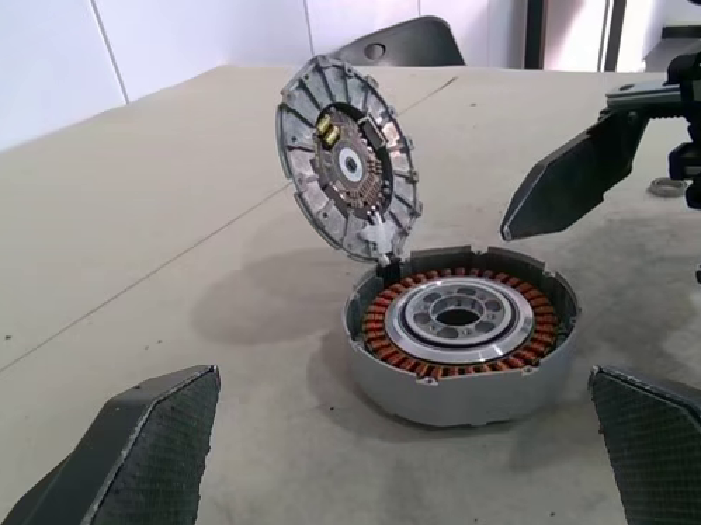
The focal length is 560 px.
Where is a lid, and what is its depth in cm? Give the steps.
Position in the image: (343, 146)
Opposite edges: (302, 67), (396, 256)
Size in the image = sqrt((396 - 302)**2 + (256 - 67)**2) = 211 px
Real size ~ 8.7 cm
Depth = focal length * real size / size in the image = 560 * 8.7 / 211 = 23.1 cm
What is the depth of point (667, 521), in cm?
7.8
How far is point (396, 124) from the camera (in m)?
0.252
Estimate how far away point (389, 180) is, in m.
0.254
